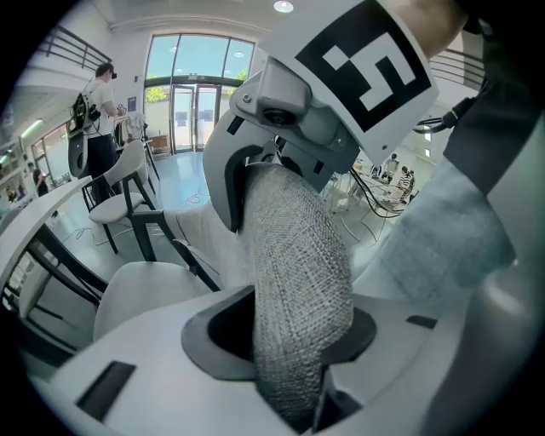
viewer distance to the spot at (x=197, y=111) ... 10.3 feet
the spot at (x=330, y=164) depth from viewpoint ... 0.4 feet
the spot at (x=174, y=152) distance from viewpoint ... 11.6 feet
nearer the camera, the spot at (x=356, y=226) or the spot at (x=178, y=131) ... the spot at (x=356, y=226)
depth to the spot at (x=223, y=105) ... 11.0 feet
the spot at (x=272, y=111) depth value ... 0.2 feet
range the spot at (x=330, y=164) to the spot at (x=272, y=111) ... 0.2 feet
